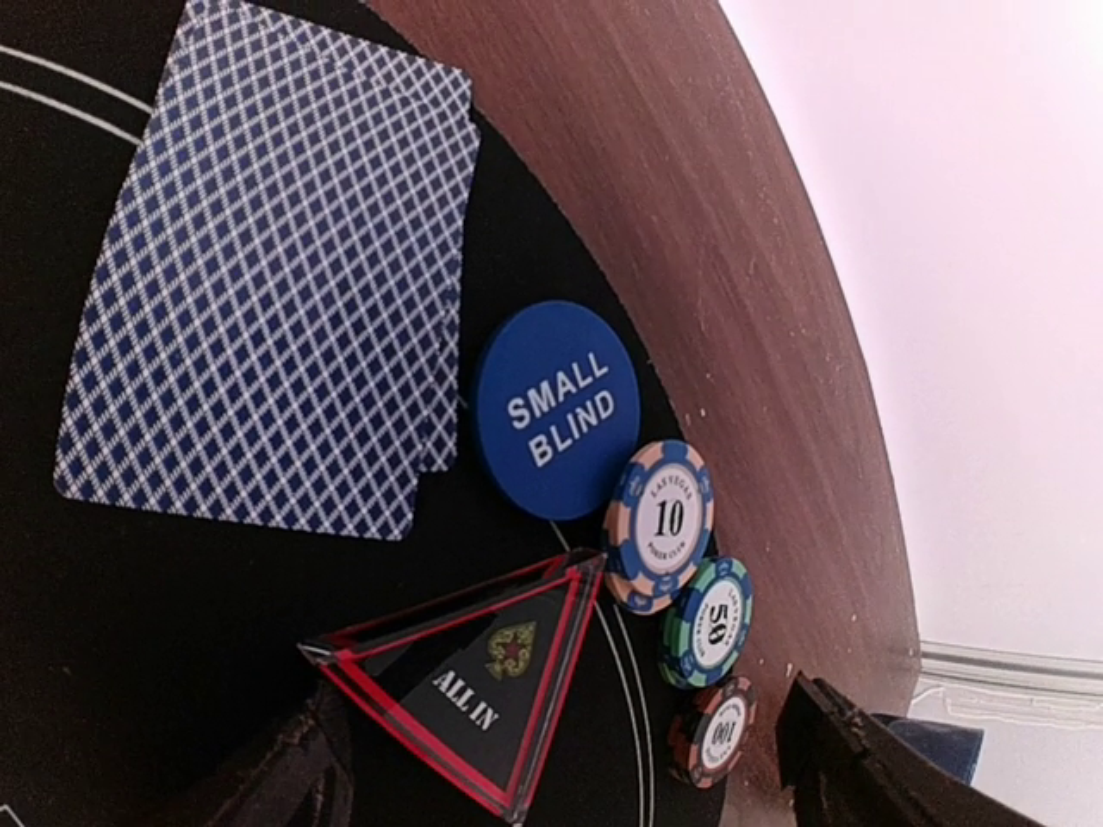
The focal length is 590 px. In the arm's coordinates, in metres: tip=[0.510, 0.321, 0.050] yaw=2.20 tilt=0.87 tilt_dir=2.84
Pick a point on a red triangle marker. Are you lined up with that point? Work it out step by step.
Red triangle marker: at (466, 672)
Spot straight below the gripper: (490, 685)
Error right in the image ≈ -0.006 m
Error up in the image ≈ 0.004 m
Image right, in the arm's axes = (cos(yaw), sin(yaw)) = (cos(2.20), sin(2.20)) = (-0.589, 0.808)
Image up, in the arm's axes = (-sin(yaw), cos(yaw)) = (-0.808, -0.589)
Move = error right · image right + error up · image up = -0.006 · (-0.589, 0.808) + 0.004 · (-0.808, -0.589) = (0.000, -0.007) m
New position = tip + move = (0.510, 0.321) + (0.000, -0.007) = (0.510, 0.314) m
Distance to move = √(0.000² + (-0.007)²) = 0.007 m
Lined up (within 0.02 m)? 0.007 < 0.02, so yes
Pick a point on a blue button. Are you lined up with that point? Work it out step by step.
Blue button: at (557, 391)
Spot straight below the gripper: (490, 685)
Error right in the image ≈ 0.019 m
Error up in the image ≈ 0.060 m
Image right, in the arm's axes = (cos(yaw), sin(yaw)) = (cos(2.20), sin(2.20)) = (-0.589, 0.808)
Image up, in the arm's axes = (-sin(yaw), cos(yaw)) = (-0.808, -0.589)
Move = error right · image right + error up · image up = 0.019 · (-0.589, 0.808) + 0.060 · (-0.808, -0.589) = (-0.060, -0.020) m
New position = tip + move = (0.510, 0.321) + (-0.060, -0.020) = (0.450, 0.301) m
Distance to move = √((-0.060)² + (-0.020)²) = 0.063 m
Lined up (within 0.02 m)? 0.063 ≥ 0.02, so no
